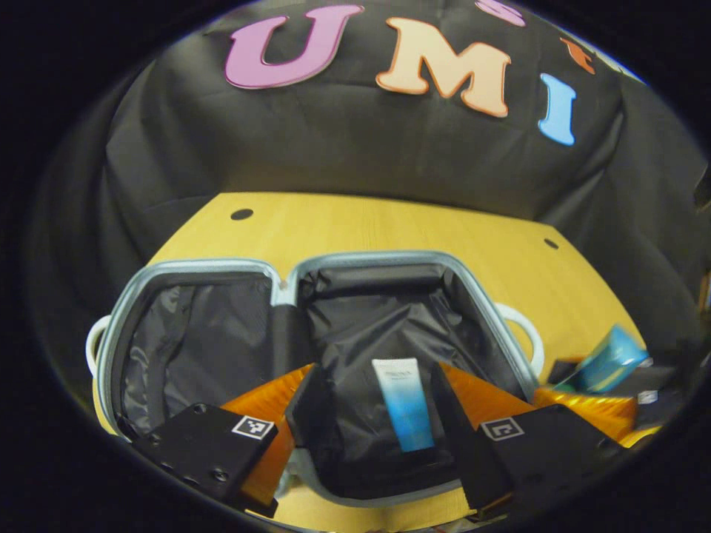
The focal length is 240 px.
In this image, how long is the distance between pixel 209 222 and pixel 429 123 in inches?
22.36

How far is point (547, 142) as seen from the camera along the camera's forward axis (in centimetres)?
42.7

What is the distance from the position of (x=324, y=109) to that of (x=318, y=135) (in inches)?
2.80

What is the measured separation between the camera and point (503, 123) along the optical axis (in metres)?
0.411

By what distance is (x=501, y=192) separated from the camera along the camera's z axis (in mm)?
572

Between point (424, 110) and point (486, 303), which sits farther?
point (424, 110)

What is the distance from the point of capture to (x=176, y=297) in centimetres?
24.7

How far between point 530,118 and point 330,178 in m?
0.592

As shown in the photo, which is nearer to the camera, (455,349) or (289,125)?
(455,349)

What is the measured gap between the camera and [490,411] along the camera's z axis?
7.1cm

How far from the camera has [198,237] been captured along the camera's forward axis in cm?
41.8

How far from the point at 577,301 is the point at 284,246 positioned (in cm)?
63.5

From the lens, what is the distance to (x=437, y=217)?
562 mm

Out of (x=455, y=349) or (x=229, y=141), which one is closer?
(x=455, y=349)

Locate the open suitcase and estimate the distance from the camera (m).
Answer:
(321, 269), 0.289 m

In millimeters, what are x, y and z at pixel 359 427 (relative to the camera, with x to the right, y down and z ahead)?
(-1, 174, 178)

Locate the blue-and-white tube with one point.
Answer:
[404,403]

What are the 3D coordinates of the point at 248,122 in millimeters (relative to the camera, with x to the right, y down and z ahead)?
(-257, -374, 409)

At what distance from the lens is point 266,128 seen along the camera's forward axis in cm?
43.0
